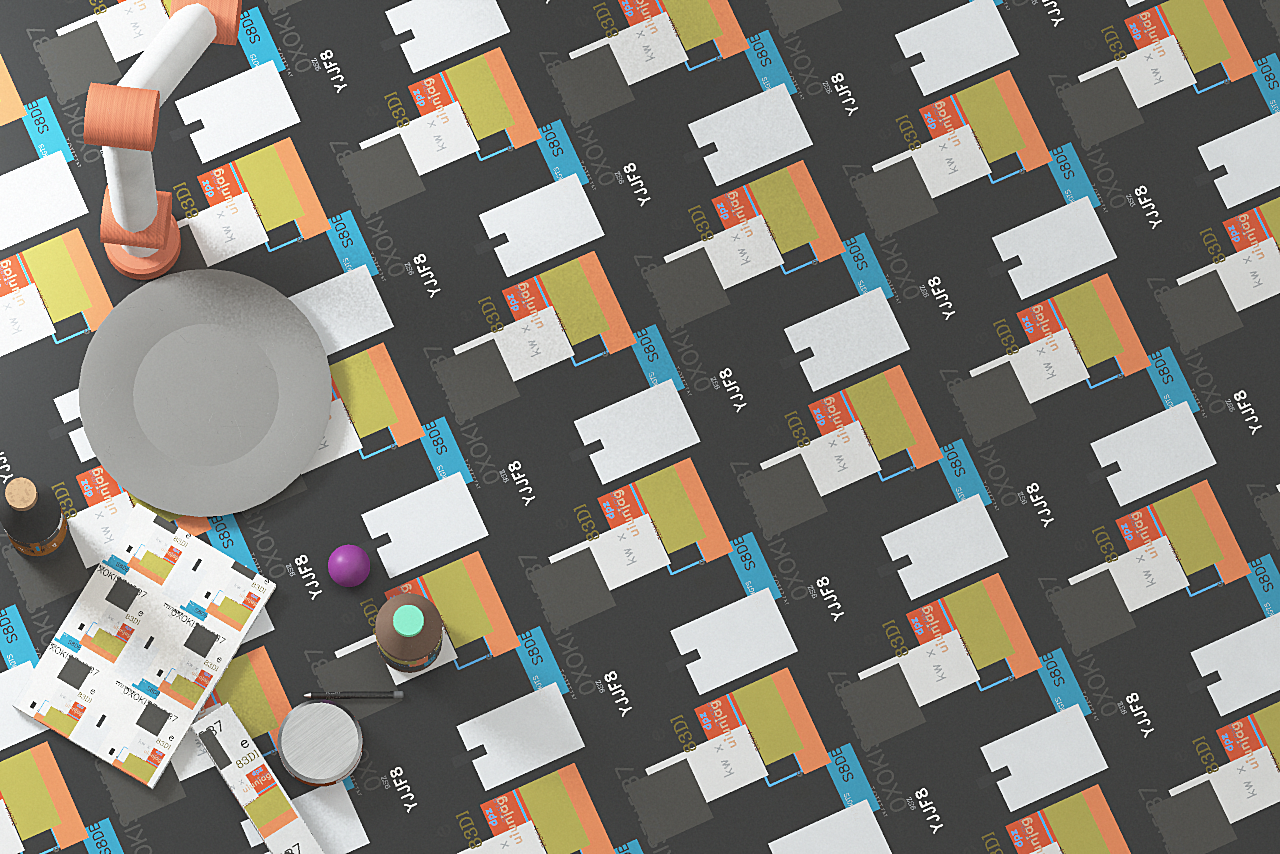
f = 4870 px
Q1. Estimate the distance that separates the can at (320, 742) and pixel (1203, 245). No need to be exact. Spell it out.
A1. One hundred five centimetres

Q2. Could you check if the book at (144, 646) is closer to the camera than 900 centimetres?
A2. Yes

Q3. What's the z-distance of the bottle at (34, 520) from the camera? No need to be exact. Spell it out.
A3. Four hundred seventy-six centimetres

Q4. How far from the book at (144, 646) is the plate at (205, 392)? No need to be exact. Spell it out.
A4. Twenty-seven centimetres

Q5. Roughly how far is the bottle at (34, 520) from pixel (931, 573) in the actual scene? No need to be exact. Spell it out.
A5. Ninety-one centimetres

